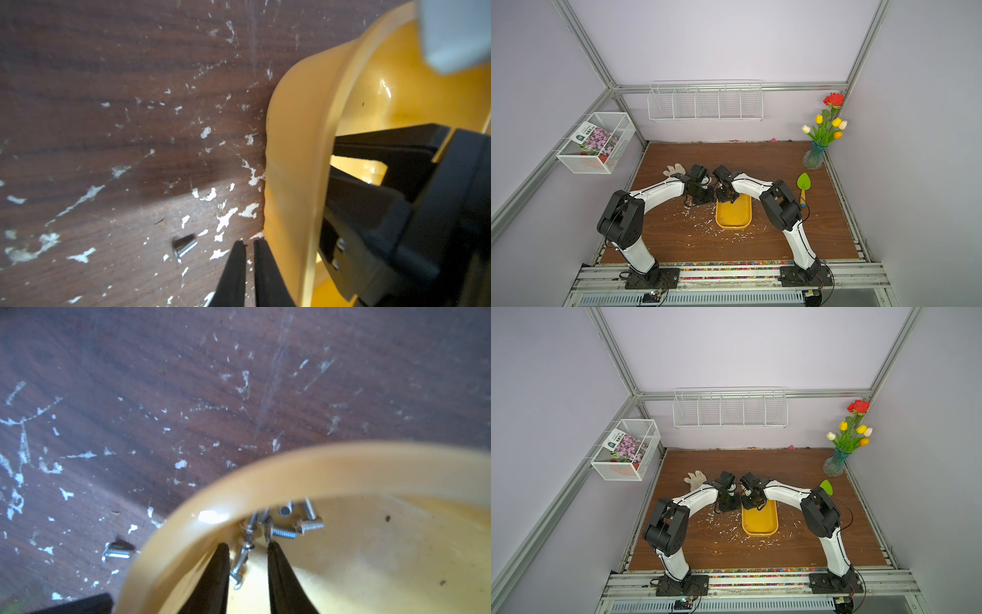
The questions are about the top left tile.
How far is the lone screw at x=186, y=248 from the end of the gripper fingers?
Approximately 2.1 inches.
